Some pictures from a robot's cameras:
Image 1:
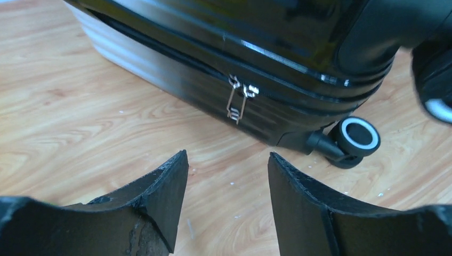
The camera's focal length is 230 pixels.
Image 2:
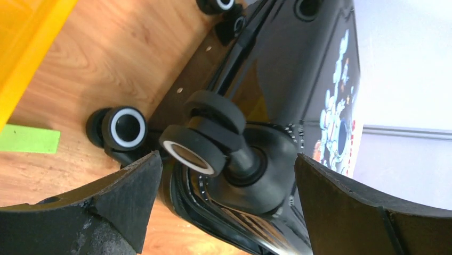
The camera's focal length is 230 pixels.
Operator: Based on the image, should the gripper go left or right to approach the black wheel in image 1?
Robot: right
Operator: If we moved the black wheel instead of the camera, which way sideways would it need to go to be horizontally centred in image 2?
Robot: right
